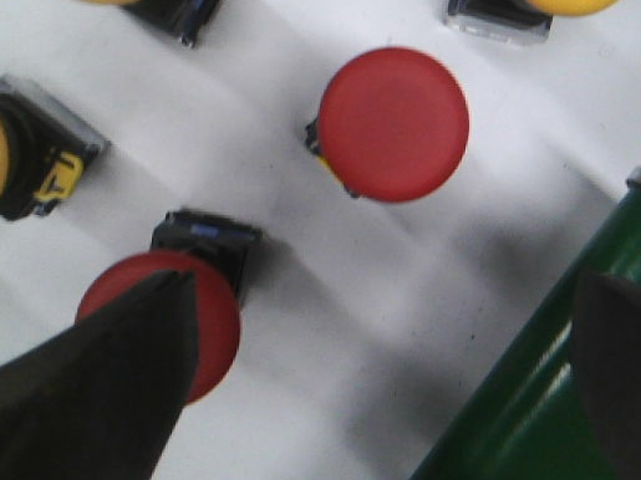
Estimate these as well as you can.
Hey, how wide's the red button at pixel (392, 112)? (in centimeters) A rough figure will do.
4 cm

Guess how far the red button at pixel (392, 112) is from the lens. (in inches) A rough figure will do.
6 in

